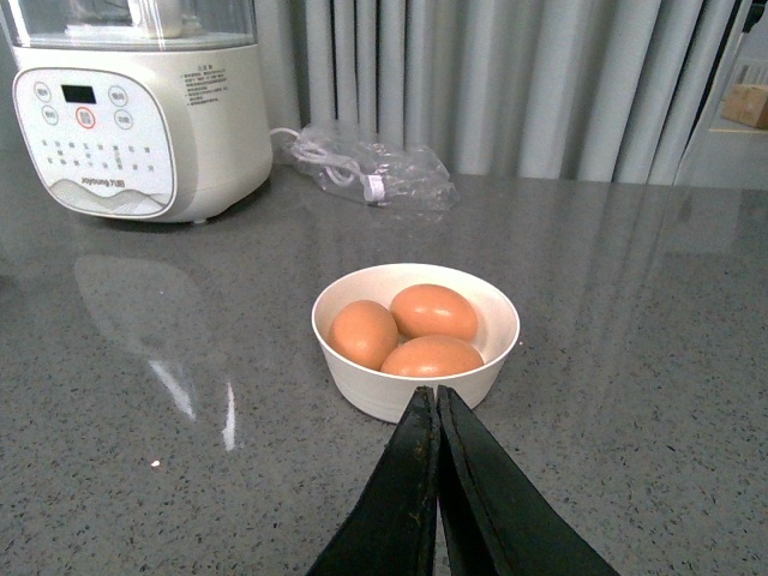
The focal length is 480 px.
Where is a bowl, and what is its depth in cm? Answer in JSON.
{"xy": [379, 395], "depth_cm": 23.9}
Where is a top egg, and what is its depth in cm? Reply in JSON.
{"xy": [425, 309], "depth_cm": 29.3}
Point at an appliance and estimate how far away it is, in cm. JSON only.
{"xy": [139, 93], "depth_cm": 39.1}
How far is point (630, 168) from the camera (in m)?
0.65
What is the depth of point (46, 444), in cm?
24.4
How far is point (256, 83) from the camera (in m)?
0.51
